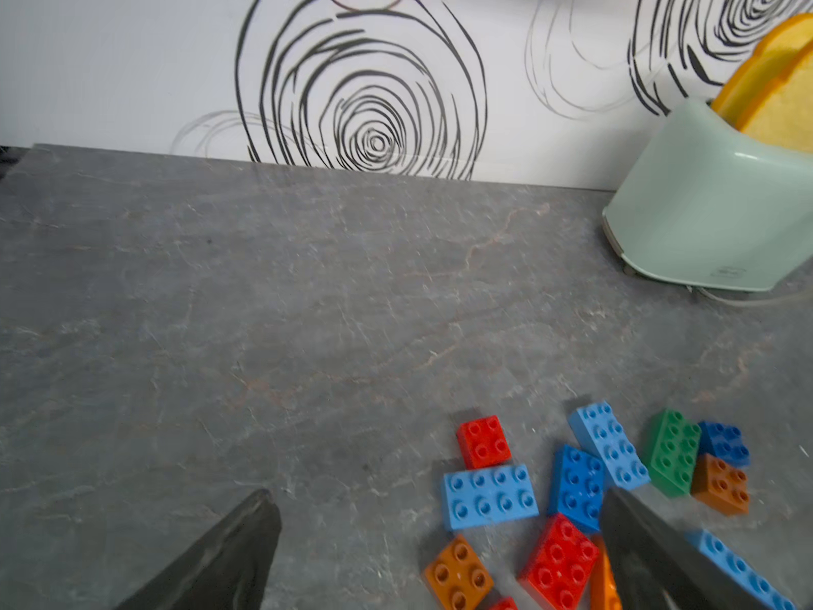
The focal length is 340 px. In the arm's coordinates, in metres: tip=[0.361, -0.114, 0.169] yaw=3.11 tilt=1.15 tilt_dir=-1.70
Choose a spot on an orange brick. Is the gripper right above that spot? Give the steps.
Orange brick: at (719, 488)
Where the gripper would land: (382, 555)
Error right in the picture: about 0.258 m
Error up in the picture: about 0.042 m
Picture right, in the arm's axes = (cos(yaw), sin(yaw)) = (cos(3.11), sin(3.11)) = (-1.000, 0.032)
Picture up, in the arm's axes = (-sin(yaw), cos(yaw)) = (-0.032, -1.000)
Move = error right * picture right + error up * picture up = 0.258 * (-1.000, 0.032) + 0.042 * (-0.032, -1.000) = (-0.259, -0.034) m
Goal = tip + move = (0.361, -0.114) + (-0.259, -0.034) = (0.102, -0.148) m
Distance to move = sqrt((-0.259)^2 + (-0.034)^2) = 0.261 m
Lined up (within 0.02 m)? 0.261 >= 0.02, so no
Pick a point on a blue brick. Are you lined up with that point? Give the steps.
Blue brick: at (489, 496)
Where the gripper would land: (382, 555)
Error right in the picture: about 0.067 m
Error up in the picture: about 0.030 m
Picture right, in the arm's axes = (cos(yaw), sin(yaw)) = (cos(3.11), sin(3.11)) = (-1.000, 0.032)
Picture up, in the arm's axes = (-sin(yaw), cos(yaw)) = (-0.032, -1.000)
Move = error right * picture right + error up * picture up = 0.067 * (-1.000, 0.032) + 0.030 * (-0.032, -1.000) = (-0.068, -0.028) m
Goal = tip + move = (0.361, -0.114) + (-0.068, -0.028) = (0.293, -0.142) m
Distance to move = sqrt((-0.068)^2 + (-0.028)^2) = 0.074 m
Lined up (within 0.02 m)? 0.074 >= 0.02, so no
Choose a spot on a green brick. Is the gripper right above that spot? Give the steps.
Green brick: at (675, 435)
Where the gripper would land: (382, 555)
Error right in the picture: about 0.237 m
Error up in the picture: about 0.080 m
Picture right, in the arm's axes = (cos(yaw), sin(yaw)) = (cos(3.11), sin(3.11)) = (-1.000, 0.032)
Picture up, in the arm's axes = (-sin(yaw), cos(yaw)) = (-0.032, -1.000)
Move = error right * picture right + error up * picture up = 0.237 * (-1.000, 0.032) + 0.080 * (-0.032, -1.000) = (-0.240, -0.072) m
Goal = tip + move = (0.361, -0.114) + (-0.240, -0.072) = (0.121, -0.186) m
Distance to move = sqrt((-0.240)^2 + (-0.072)^2) = 0.251 m
Lined up (within 0.02 m)? 0.251 >= 0.02, so no
